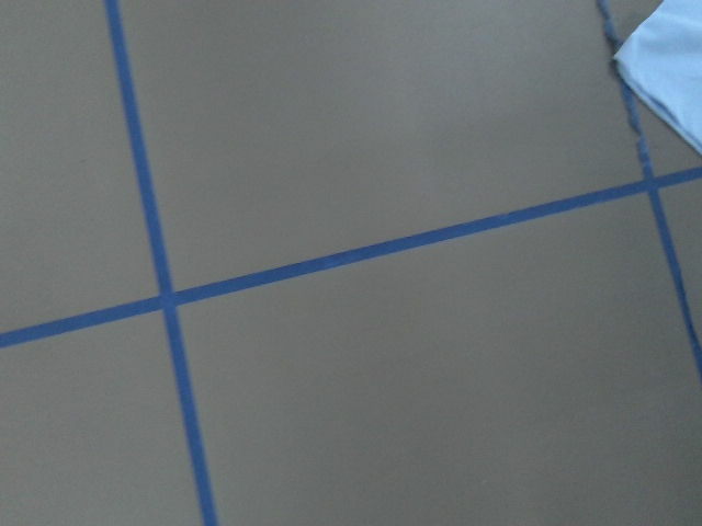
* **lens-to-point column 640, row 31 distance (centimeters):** 44.5
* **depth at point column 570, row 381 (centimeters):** 40.5
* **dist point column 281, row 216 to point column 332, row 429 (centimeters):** 16.3
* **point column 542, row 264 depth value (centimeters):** 41.2
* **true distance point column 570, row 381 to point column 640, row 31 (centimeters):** 31.1
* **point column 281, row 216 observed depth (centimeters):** 38.8
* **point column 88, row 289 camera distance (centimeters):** 36.4
